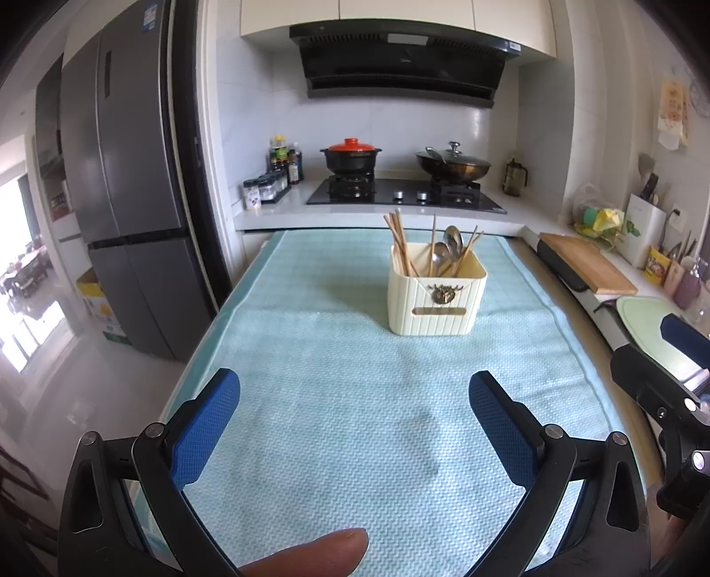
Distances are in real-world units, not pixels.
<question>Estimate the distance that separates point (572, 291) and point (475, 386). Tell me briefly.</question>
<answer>I'd say 69.5 centimetres.</answer>
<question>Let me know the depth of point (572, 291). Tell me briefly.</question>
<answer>I'd say 55.4 centimetres.</answer>
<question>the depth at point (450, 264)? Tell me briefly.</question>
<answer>Estimated at 51.1 centimetres.</answer>
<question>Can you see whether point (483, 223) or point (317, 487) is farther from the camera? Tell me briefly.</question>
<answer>Point (483, 223) lies farther out.</answer>
